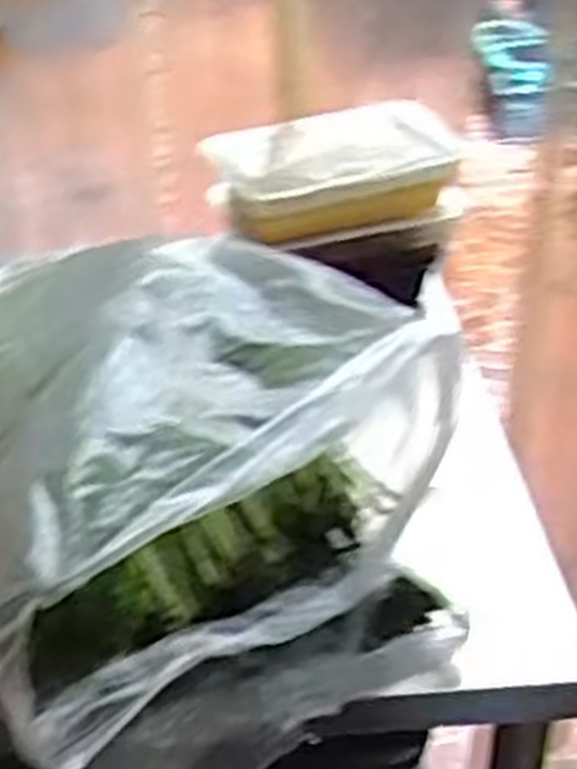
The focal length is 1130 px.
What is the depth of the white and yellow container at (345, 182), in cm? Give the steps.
Edge pixels: (220, 198), (458, 153)
Physical span ≈ 20.8 cm
Apparent span = √((458 − 220)² + (198 − 153)²) = 242 px
Distance from the camera = focal length × physical span / apparent span = 1130 × 20.8 / 242 = 97.1 cm
